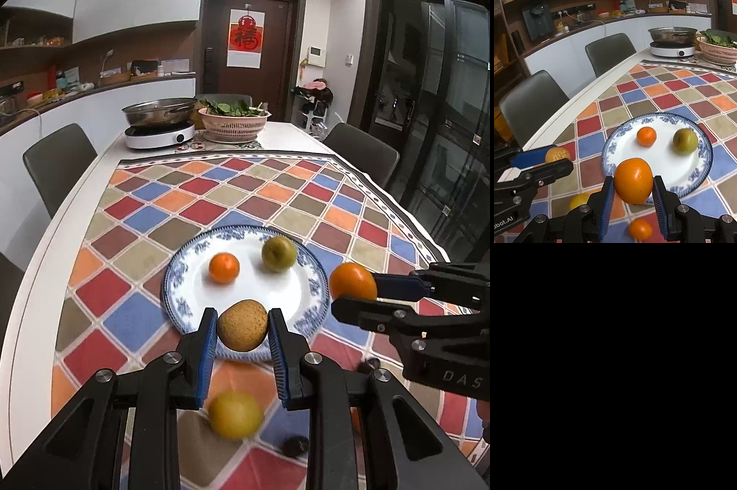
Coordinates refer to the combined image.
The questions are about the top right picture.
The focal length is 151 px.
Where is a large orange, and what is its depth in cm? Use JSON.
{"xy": [633, 180], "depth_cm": 10.5}
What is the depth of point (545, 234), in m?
0.053
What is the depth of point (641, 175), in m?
0.107
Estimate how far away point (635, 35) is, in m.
1.477
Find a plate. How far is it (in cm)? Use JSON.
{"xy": [705, 162], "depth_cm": 24.6}
